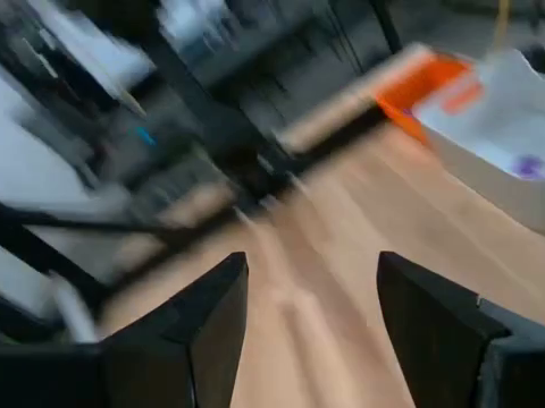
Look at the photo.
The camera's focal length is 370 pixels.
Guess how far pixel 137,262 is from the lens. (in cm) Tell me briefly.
In this image, the depth of pixel 137,262 is roughly 69.7 cm.
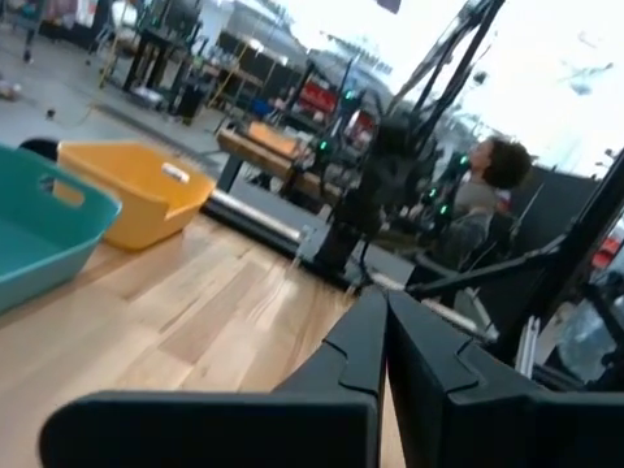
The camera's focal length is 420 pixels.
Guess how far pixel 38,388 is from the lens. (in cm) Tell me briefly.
In this image, the depth of pixel 38,388 is roughly 30.3 cm.
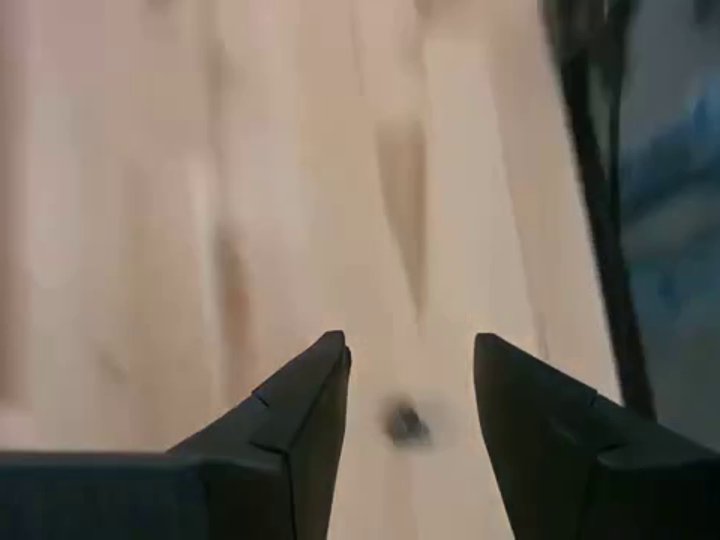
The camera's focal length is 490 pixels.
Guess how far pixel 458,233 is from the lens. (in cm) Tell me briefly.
In this image, the depth of pixel 458,233 is roughly 29.3 cm.
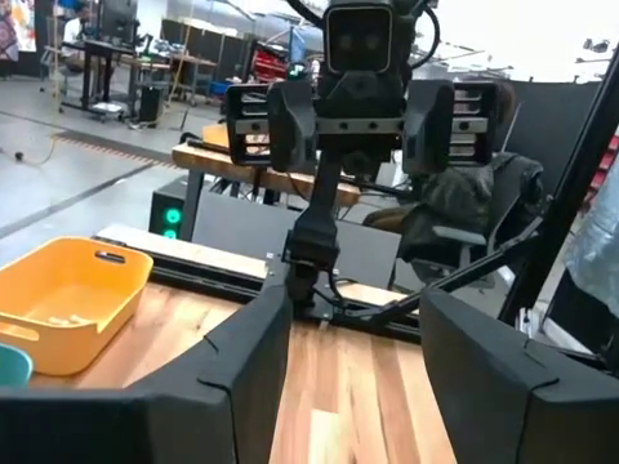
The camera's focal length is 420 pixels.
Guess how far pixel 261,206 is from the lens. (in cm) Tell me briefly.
In this image, the depth of pixel 261,206 is roughly 161.8 cm.
